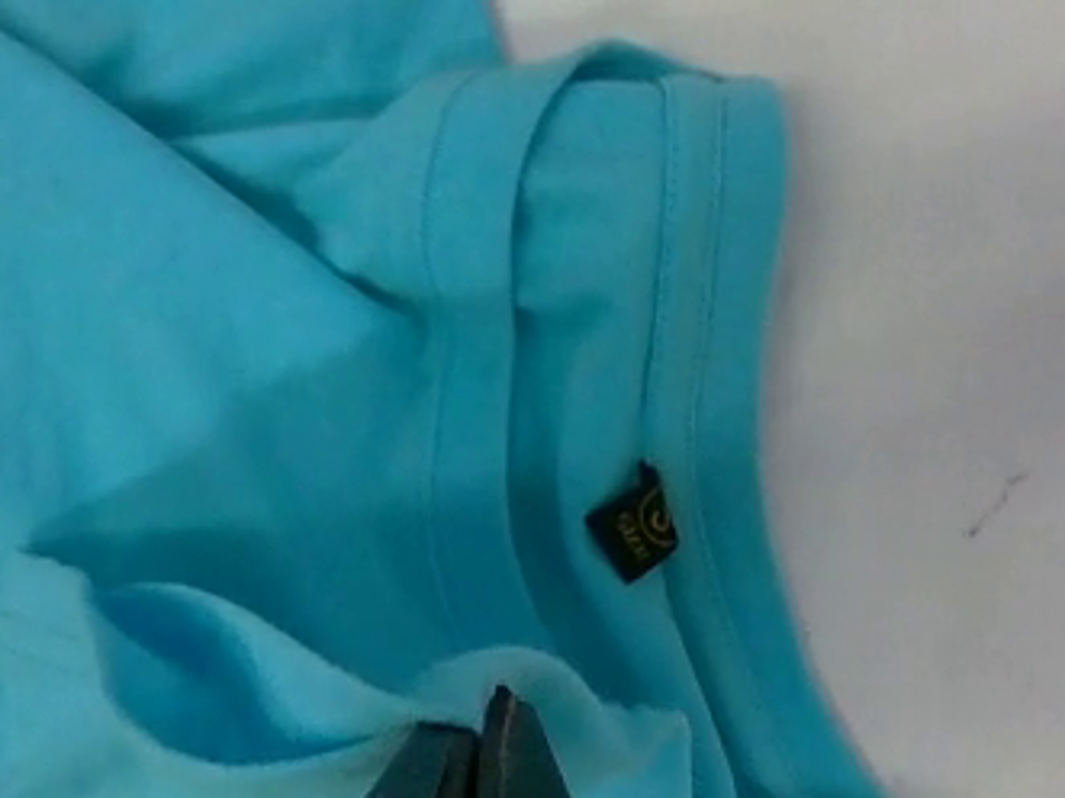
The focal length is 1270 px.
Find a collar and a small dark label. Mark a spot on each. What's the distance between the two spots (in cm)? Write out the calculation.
Collar: at (712, 355), depth: about 23.5 cm
Small dark label: at (632, 526), depth: about 24.5 cm
Offset in the image plane: about 3.4 cm
Depth offset = 24.5 - 23.5 = 1.0 cm
Total distance = sqrt(offset in the image plane^2 + depth offset^2) = sqrt(3.4^2 + 1.0^2) = 3.5 cm
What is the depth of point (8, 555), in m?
0.253
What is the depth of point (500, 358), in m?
0.239
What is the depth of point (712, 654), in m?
0.261
